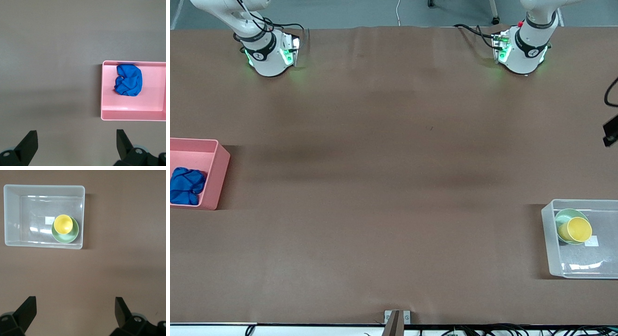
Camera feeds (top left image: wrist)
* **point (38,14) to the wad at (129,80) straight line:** 504 millimeters
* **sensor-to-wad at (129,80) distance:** 591 millimeters
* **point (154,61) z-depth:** 615 millimeters
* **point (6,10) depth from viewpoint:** 607 millimeters
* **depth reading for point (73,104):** 650 millimeters
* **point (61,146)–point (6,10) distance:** 695 millimeters
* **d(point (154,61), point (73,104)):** 435 millimeters
